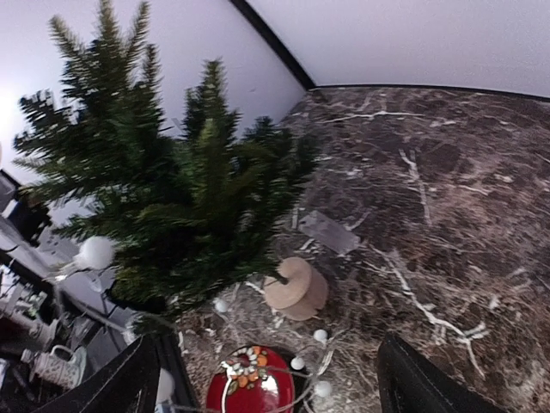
To place the white ball bulb at [323, 387] at the tree at [192, 206], the robot would have to move it horizontally to the left in the image.
For the white ball bulb at [323, 387] versus the tree at [192, 206] in the camera frame, the vertical direction is down.
